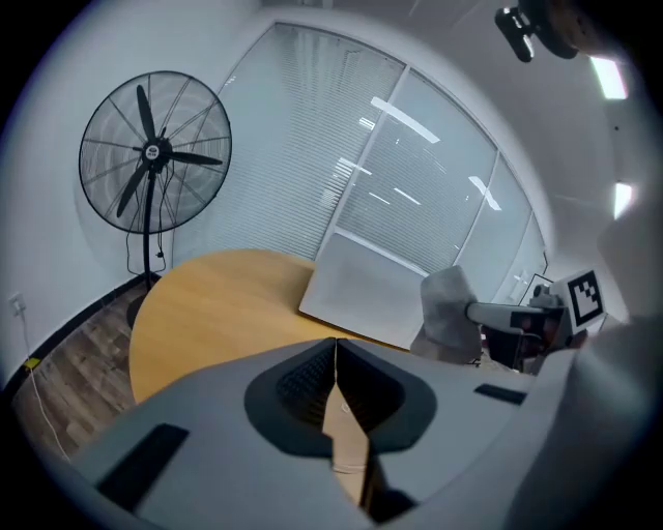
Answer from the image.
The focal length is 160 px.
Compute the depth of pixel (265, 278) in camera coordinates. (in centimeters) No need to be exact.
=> roughly 53 centimeters
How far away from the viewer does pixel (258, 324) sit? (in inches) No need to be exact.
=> roughly 13 inches
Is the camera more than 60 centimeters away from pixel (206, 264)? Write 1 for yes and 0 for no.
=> 0
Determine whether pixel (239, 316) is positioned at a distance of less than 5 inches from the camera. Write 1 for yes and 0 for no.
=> 0
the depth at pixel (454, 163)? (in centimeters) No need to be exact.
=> roughly 87 centimeters
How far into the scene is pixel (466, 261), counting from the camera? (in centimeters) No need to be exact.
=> roughly 114 centimeters
